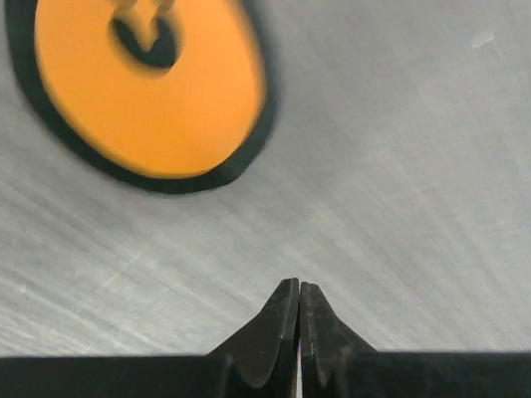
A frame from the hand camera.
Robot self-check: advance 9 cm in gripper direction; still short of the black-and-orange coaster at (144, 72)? Nope
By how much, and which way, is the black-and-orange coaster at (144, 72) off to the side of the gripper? Left 0.047 m
